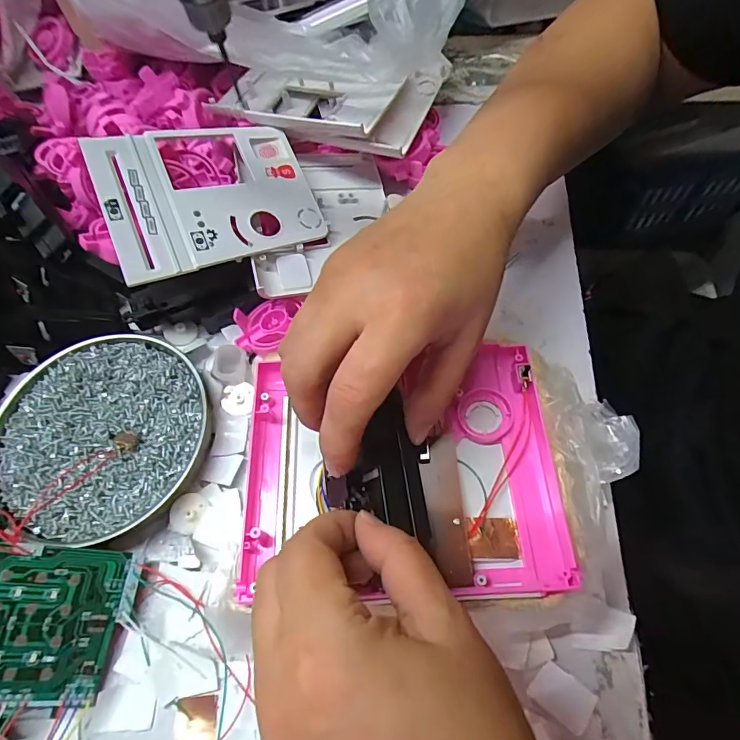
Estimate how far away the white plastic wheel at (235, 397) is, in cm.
30.7
